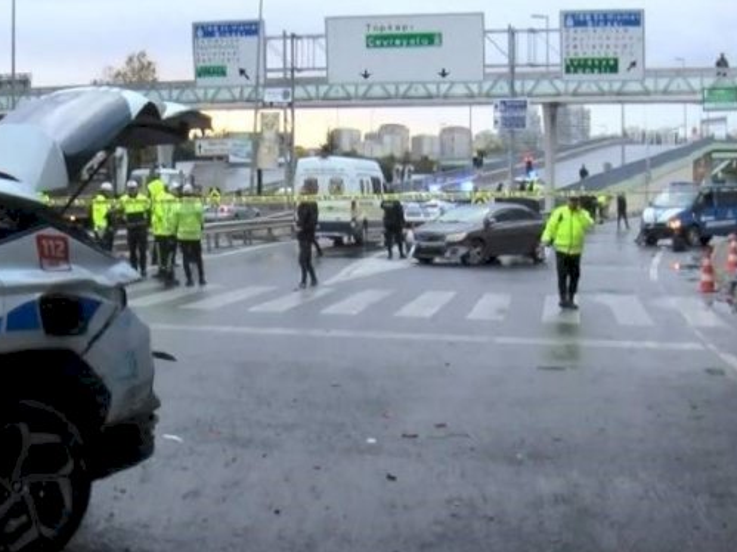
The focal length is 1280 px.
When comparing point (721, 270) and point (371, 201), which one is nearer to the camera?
point (721, 270)

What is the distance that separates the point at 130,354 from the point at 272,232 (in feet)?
122

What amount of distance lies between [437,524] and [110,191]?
71.7 feet

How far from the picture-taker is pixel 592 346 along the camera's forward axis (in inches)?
538

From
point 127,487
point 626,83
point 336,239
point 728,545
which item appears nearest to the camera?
point 728,545

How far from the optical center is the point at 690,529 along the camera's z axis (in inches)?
239

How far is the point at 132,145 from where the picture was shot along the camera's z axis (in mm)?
8433

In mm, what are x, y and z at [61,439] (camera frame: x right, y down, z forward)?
(-1302, 693, 5507)

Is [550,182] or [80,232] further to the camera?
[550,182]

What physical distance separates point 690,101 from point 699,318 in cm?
3579

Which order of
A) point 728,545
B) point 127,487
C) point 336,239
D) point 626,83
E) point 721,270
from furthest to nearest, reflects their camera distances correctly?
point 626,83, point 336,239, point 721,270, point 127,487, point 728,545

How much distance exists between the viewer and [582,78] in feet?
146

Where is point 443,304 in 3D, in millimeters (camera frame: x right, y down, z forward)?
(1091, 417, 18452)

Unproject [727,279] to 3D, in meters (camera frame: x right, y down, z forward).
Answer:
(6.40, 0.07, 22.48)

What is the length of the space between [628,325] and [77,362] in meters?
11.2

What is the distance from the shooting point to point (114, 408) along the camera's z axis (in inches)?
230

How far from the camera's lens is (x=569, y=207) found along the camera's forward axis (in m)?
18.1

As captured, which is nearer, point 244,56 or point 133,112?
point 133,112

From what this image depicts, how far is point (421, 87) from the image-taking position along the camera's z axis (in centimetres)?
4779

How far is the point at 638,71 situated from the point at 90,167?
1427 inches

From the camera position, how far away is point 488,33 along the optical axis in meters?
45.3

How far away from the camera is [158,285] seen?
2190 cm

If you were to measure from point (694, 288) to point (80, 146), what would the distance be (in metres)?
16.8
